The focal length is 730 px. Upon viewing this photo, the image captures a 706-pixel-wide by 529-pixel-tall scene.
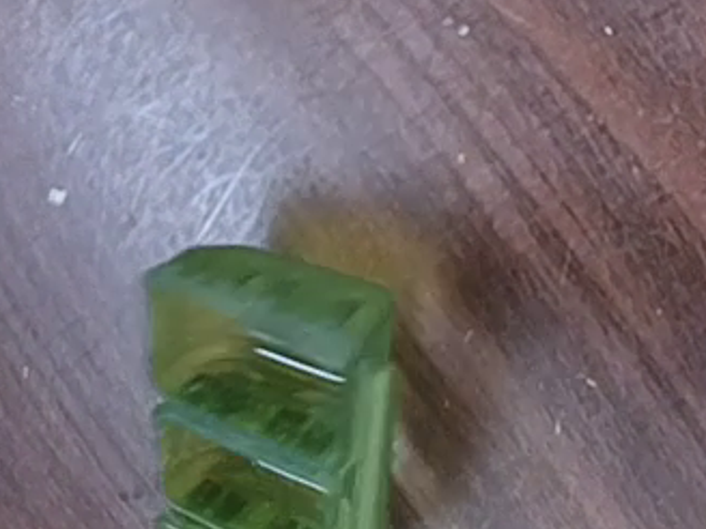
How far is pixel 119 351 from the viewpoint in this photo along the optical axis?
159 millimetres

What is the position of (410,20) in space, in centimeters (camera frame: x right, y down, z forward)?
(1.0, -4.3, 12.5)

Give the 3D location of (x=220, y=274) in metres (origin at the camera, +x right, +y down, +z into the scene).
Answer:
(-0.023, 0.002, 0.126)

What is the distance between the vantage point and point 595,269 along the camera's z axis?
0.13 metres

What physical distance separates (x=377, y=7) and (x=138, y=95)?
5.2cm

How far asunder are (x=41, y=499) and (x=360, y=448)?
0.362ft

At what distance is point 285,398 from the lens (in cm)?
12.2

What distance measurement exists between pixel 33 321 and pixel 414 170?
3.86 inches

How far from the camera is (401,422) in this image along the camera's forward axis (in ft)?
0.48

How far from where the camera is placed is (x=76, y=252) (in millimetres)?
155

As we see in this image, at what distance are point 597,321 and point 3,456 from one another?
15.5 centimetres

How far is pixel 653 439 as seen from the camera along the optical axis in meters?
0.14

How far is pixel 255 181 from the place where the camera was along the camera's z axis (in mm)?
140

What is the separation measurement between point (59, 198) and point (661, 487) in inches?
5.62

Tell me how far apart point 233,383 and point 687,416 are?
0.287 ft

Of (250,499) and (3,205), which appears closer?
(250,499)

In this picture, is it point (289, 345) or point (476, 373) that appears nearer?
point (289, 345)

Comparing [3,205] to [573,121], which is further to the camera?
[3,205]

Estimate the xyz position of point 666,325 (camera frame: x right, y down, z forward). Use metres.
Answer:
(0.059, 0.012, 0.129)

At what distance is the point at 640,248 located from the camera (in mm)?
126

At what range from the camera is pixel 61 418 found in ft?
0.56
